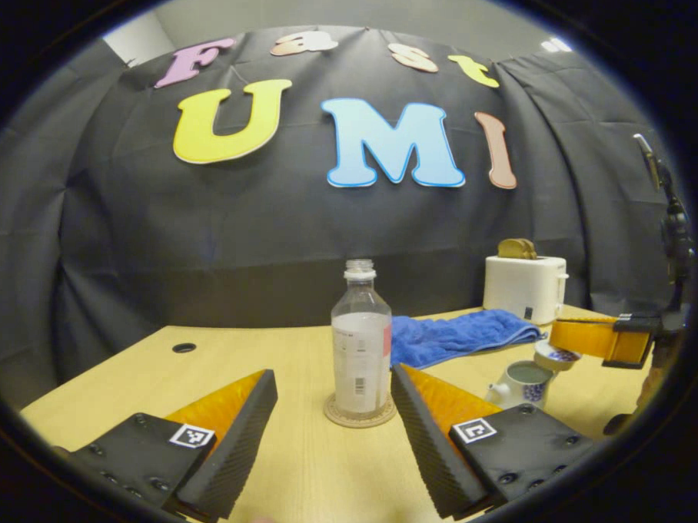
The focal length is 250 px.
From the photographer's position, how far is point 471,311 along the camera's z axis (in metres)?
0.623

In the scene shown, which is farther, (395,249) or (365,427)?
(395,249)

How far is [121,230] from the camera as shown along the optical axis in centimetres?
48.9

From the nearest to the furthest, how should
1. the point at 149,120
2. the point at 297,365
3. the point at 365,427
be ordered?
the point at 365,427, the point at 297,365, the point at 149,120

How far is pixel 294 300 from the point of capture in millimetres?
572

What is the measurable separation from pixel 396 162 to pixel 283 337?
0.565 metres

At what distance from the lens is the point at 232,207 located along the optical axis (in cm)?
54.1

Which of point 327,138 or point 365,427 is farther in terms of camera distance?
point 327,138

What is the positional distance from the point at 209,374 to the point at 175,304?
32.1cm

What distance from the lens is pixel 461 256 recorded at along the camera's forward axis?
0.627m

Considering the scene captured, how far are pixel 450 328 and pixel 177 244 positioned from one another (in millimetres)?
680

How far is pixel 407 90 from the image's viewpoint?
0.595 m

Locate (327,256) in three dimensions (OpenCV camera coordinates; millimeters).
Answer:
(-49, -12, 577)

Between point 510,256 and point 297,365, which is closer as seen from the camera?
point 297,365

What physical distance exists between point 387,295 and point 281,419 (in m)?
0.427

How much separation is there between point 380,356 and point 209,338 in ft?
1.448

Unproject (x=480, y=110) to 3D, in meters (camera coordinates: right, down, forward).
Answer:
(0.498, -0.614, 0.635)

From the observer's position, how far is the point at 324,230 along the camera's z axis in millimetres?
574

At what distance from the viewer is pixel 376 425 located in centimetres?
22.1

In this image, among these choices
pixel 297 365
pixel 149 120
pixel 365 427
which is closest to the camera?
pixel 365 427

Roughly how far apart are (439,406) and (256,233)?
0.554 m

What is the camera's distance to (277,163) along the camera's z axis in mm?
552

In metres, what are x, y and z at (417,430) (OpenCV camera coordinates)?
(0.032, 0.082, 0.079)
